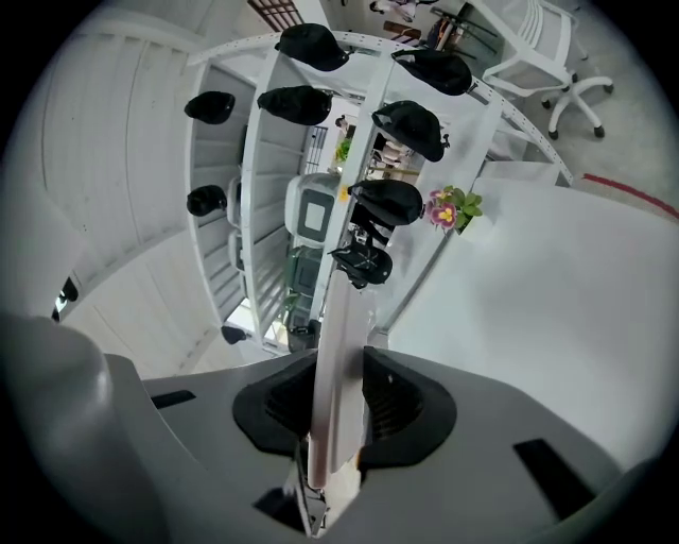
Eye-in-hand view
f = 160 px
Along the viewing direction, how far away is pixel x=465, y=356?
~25.7 cm
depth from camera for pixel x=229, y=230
~105.7 cm
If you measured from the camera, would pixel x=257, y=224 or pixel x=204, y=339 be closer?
pixel x=257, y=224
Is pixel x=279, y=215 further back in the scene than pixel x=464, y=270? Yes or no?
yes
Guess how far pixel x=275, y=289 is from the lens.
~131.5 cm
